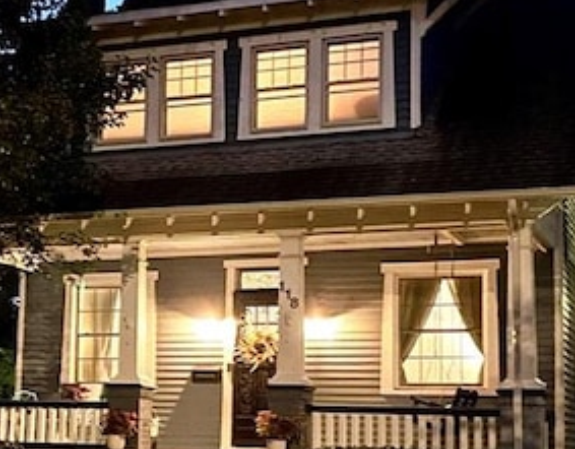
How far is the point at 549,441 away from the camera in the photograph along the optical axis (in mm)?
15150

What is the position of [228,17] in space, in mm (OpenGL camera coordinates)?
(-780, 2743, -16878)

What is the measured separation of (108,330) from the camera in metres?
17.0

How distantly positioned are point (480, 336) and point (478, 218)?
1619 mm

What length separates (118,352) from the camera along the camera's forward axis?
15.6 m

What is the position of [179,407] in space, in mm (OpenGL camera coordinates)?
(-1409, -2388, -16709)

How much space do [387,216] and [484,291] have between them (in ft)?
5.82

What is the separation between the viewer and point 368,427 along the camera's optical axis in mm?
13994

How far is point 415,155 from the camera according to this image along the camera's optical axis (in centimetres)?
1534

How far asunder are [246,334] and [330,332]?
1106mm

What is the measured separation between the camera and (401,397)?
1575 centimetres

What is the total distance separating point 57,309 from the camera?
57.4 ft

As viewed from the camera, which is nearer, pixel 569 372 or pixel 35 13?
pixel 35 13

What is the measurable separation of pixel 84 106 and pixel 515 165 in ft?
15.7

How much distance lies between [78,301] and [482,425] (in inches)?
236

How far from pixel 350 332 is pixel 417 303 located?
922mm

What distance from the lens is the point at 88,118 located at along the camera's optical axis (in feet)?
46.5

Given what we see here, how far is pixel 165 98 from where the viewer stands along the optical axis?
56.8 feet

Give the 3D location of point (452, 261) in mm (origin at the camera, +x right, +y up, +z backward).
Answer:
(1992, -442, -15769)

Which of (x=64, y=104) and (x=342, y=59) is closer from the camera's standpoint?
(x=64, y=104)

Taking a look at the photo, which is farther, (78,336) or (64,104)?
(78,336)
